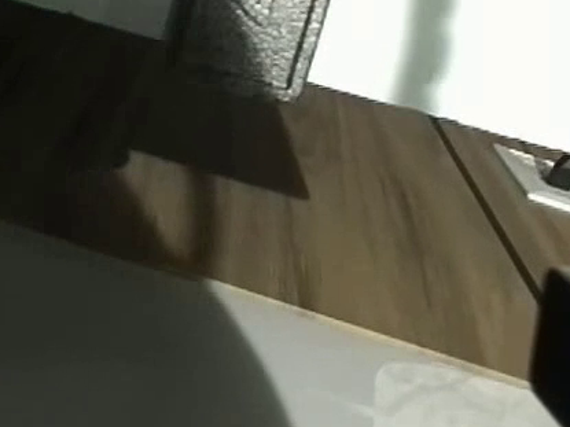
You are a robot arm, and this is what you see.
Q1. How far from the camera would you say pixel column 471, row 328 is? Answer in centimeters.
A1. 70.7

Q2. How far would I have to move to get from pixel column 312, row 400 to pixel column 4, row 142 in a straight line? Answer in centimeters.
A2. 30.1

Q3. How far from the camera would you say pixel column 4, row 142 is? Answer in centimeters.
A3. 70.0

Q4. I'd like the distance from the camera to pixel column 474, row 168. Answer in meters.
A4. 1.078

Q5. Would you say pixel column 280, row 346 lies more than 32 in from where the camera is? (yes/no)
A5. no

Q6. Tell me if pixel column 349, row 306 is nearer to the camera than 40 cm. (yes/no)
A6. no

